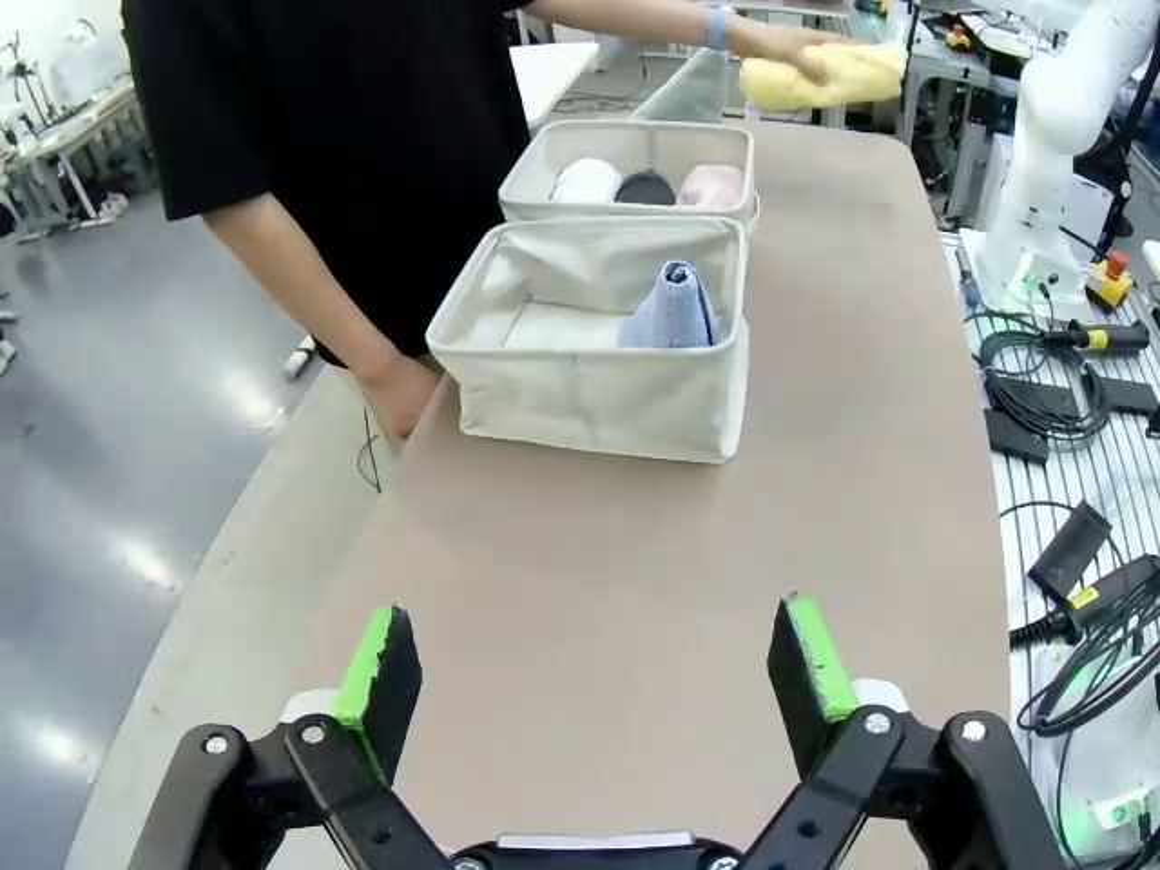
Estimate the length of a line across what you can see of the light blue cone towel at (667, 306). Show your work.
Actual span ≈ 6.7 cm
Edge pixels: (667, 263), (667, 347)
Span in pixels = 347 - 263 = 84 px
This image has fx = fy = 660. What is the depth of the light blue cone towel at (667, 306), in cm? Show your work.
Depth = focal length · actual span / span in pixels = 660 · 6.7 / 84 = 52.6 cm
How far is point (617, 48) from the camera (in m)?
3.79
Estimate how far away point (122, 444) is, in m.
2.05
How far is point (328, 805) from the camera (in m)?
0.08
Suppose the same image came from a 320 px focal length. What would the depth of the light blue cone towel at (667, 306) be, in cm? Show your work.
Depth = focal length · actual span / span in pixels = 320 · 6.7 / 84 = 25.5 cm
